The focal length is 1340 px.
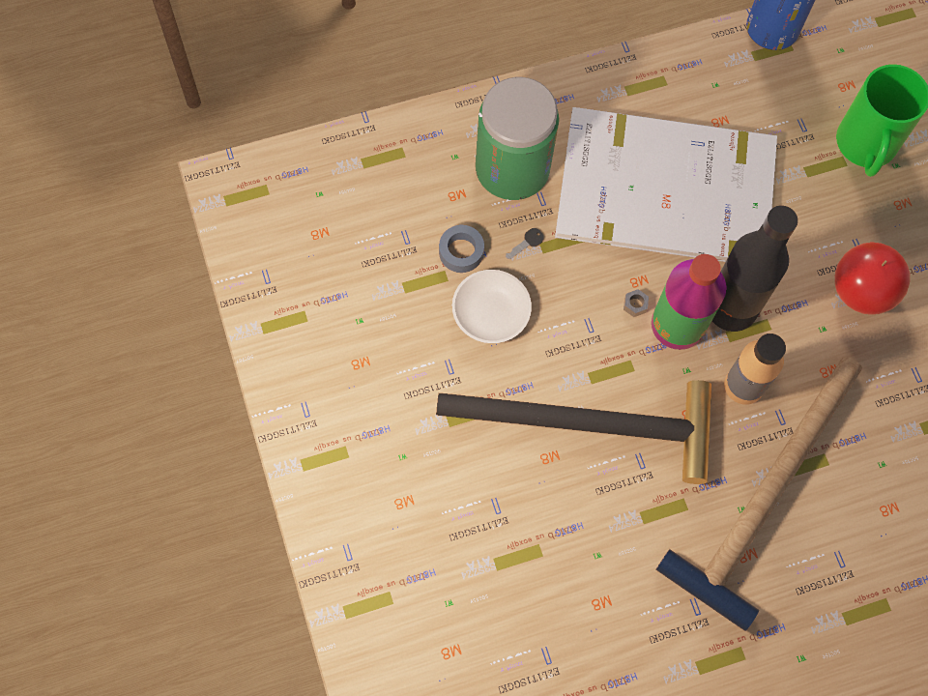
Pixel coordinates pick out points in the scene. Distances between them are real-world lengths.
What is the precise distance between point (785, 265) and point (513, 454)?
1.151 feet

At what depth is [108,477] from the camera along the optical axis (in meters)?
2.384

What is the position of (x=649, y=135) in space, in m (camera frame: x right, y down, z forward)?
(0.218, -0.250, 1.577)

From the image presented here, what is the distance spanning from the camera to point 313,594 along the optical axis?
55.02 inches

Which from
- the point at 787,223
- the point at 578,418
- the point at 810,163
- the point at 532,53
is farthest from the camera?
the point at 532,53

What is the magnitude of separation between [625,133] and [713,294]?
285mm

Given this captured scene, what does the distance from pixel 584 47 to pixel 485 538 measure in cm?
153.8

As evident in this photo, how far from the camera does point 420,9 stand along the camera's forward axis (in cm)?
273.2

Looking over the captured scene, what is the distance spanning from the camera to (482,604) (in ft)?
4.586

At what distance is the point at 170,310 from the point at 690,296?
135.9cm

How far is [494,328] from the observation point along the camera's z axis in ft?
4.919

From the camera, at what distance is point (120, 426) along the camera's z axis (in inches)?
95.10

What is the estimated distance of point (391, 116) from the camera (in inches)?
62.69

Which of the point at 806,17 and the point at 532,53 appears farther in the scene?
the point at 532,53

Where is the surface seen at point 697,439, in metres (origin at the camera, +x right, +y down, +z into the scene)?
(0.251, 0.098, 1.437)

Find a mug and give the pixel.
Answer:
(877, 131)

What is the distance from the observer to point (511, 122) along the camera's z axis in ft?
4.711

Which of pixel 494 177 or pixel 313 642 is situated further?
pixel 494 177

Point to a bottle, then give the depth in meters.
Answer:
(688, 302), 1.388 meters
